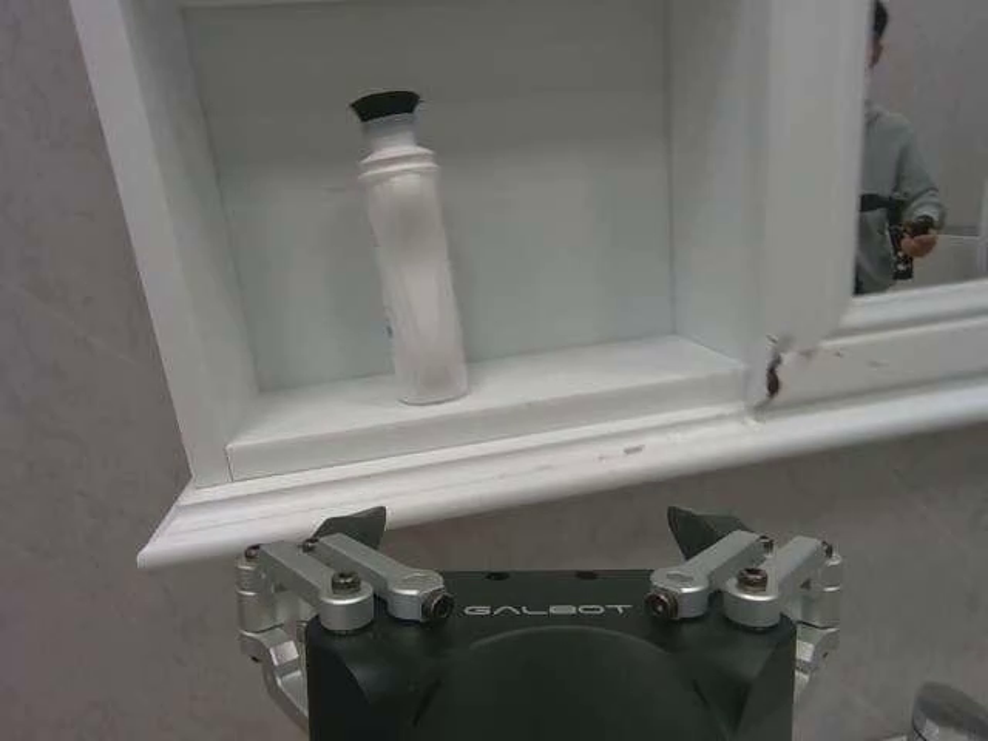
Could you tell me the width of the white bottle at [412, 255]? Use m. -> Approximately 0.033 metres.
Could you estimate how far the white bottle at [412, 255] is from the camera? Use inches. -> Approximately 11.1 inches.
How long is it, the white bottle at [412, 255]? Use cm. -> Approximately 14.5 centimetres.
